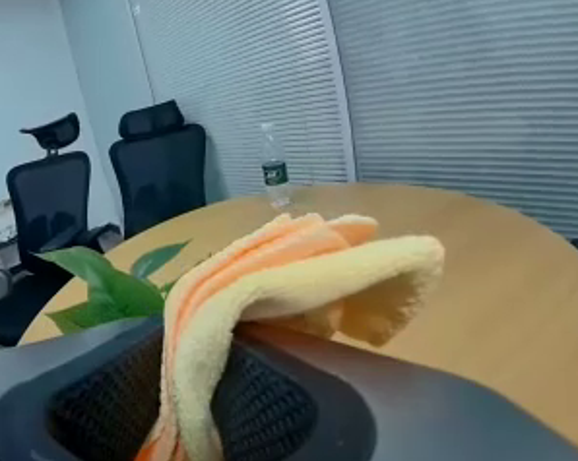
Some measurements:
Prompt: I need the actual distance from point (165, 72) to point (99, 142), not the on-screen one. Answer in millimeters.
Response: 1246 millimeters.

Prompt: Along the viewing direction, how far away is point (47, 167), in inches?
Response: 42.4 inches.

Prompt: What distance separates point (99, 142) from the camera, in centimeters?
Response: 207.1 centimeters.

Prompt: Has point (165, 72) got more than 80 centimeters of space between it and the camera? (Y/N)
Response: Y.

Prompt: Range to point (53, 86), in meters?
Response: 1.779 meters.

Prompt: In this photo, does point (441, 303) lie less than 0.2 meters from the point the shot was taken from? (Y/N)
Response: N.

